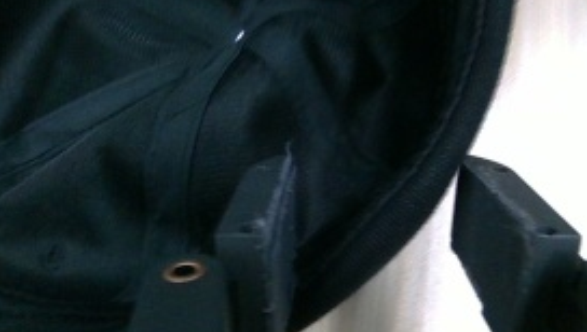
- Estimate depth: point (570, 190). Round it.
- Approximately 15 centimeters.
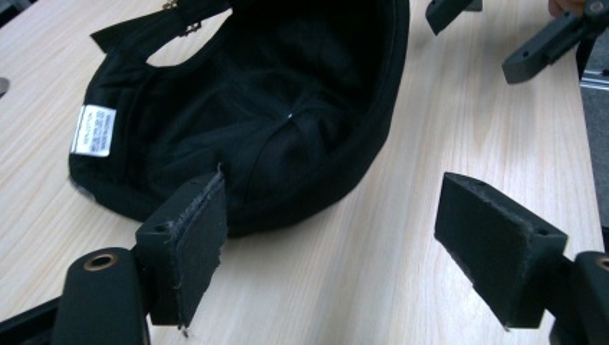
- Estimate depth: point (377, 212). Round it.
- Approximately 20 centimeters.
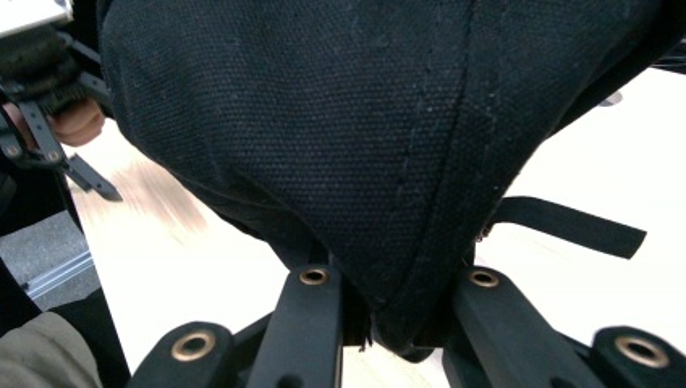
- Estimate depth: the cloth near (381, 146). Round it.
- Approximately 6 centimeters.
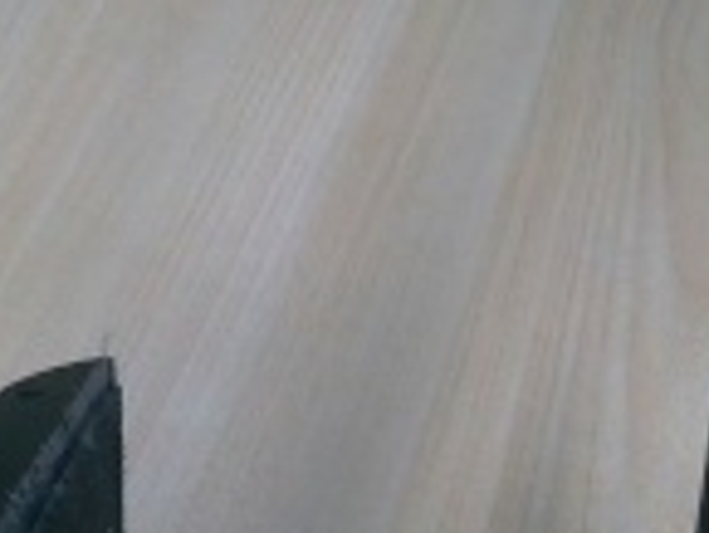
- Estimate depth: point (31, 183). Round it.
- Approximately 20 centimeters.
